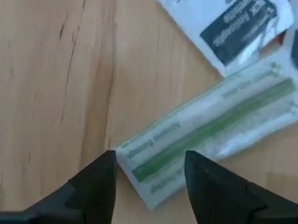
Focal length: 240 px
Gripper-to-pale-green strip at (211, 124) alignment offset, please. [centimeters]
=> 2.8 centimetres to the right and 1.5 centimetres up, roughly.
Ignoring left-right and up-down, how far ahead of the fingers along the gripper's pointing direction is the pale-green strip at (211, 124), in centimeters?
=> About 1.1 centimetres.
